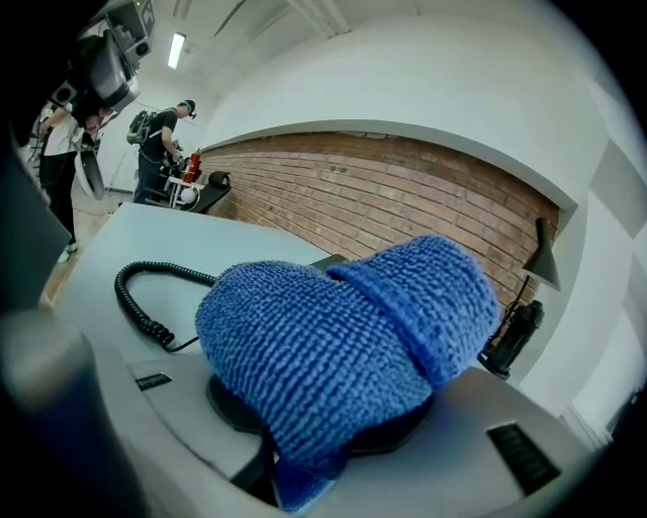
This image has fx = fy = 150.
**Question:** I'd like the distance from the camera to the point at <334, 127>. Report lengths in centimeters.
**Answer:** 71.3 cm

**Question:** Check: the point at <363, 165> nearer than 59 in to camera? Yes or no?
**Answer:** yes

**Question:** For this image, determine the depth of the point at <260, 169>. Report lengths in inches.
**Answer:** 46.1 in

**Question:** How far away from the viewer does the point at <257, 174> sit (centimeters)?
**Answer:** 119.1 cm

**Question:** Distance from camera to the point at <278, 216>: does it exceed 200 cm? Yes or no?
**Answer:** no

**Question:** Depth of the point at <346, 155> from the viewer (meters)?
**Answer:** 0.750 m

